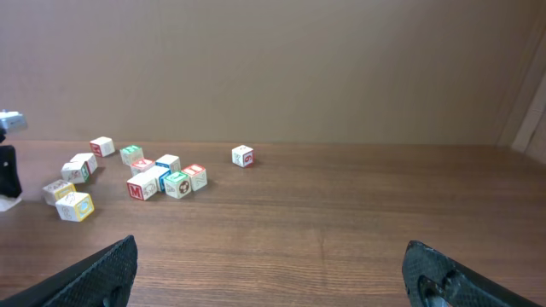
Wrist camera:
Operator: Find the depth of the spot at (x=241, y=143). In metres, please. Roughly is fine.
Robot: I'd estimate 0.63m.
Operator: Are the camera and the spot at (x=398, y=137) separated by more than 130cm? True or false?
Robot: false
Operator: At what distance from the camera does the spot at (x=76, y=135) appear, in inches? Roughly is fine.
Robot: The spot at (x=76, y=135) sits about 25in away.
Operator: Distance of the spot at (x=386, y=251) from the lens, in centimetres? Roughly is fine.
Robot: The depth is 34cm.
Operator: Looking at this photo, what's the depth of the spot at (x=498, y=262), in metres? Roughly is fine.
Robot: Maybe 0.32m.
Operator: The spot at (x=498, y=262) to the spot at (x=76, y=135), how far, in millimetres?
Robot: I get 808mm.
